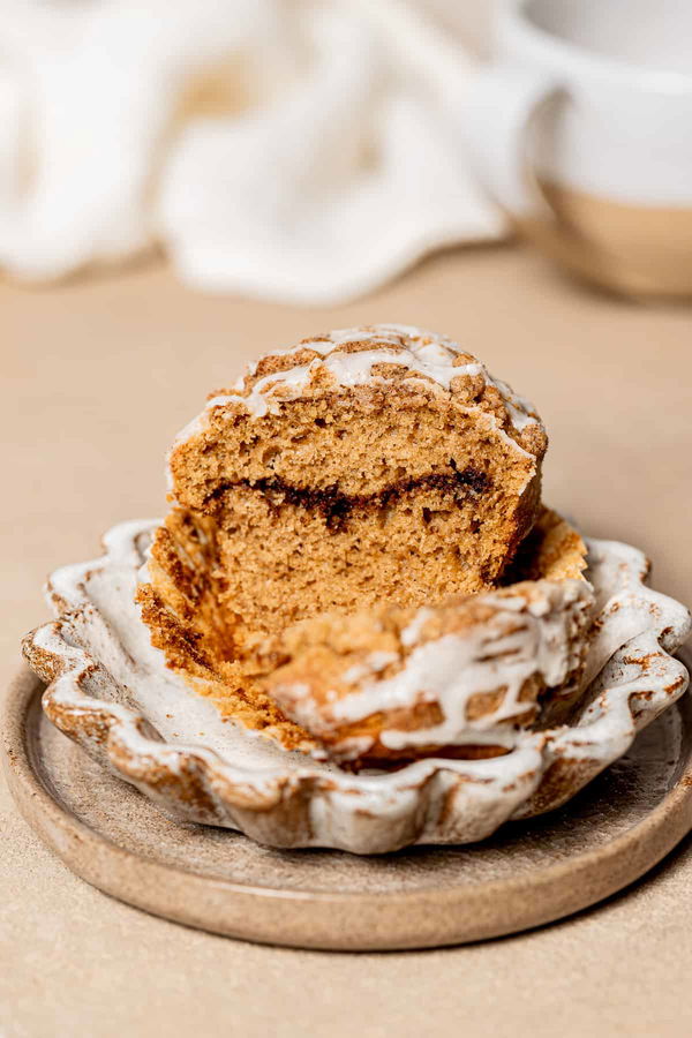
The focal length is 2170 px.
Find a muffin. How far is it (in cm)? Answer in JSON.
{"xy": [355, 536], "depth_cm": 42.6}
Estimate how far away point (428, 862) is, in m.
0.379
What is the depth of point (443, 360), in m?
0.422
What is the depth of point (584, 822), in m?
0.389
